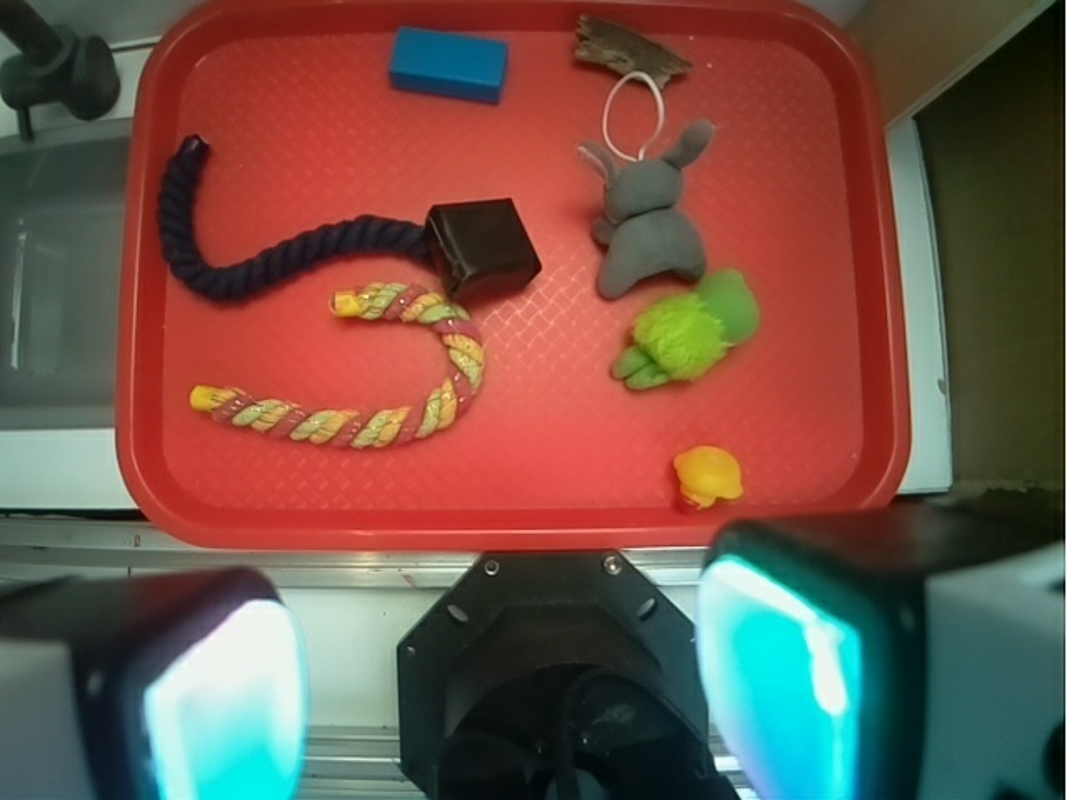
1. Reading the objects left to right like words in a sentence, does the grey plush rabbit come after or before the small black block at (482, 247)? Return JSON.
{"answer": "after"}
2. Suppose a straight sweep across the picture passes the bright blue block at (449, 64) and then the grey plush rabbit. Does it end on the right or left side? Return JSON.
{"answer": "right"}
3. Reading across the image the way English is read, which one comes earlier, the yellow toy at (707, 475) or the small black block at (482, 247)? Return JSON.
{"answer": "the small black block"}
